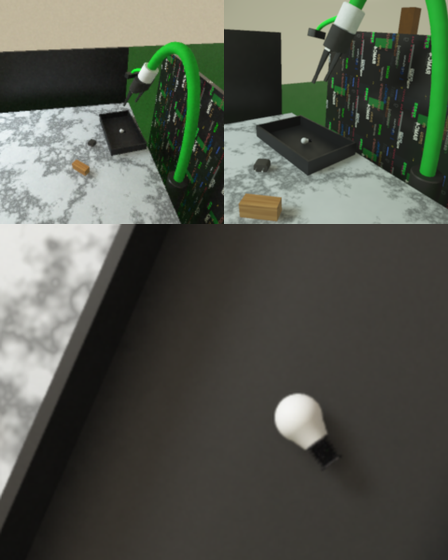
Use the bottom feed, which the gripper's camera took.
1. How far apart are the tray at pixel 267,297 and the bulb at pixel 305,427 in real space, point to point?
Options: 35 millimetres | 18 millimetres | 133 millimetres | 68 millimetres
68 millimetres
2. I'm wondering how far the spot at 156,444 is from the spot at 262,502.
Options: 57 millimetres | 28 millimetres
57 millimetres
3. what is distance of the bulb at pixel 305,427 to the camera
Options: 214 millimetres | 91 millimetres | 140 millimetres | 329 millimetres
329 millimetres
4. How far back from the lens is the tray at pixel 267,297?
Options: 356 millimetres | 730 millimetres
356 millimetres
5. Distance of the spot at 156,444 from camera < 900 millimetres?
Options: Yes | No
Yes
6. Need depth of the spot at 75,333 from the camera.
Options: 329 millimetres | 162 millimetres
329 millimetres
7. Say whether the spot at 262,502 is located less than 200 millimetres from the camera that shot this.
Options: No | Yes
No
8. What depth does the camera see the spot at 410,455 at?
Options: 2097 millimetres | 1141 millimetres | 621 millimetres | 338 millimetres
338 millimetres
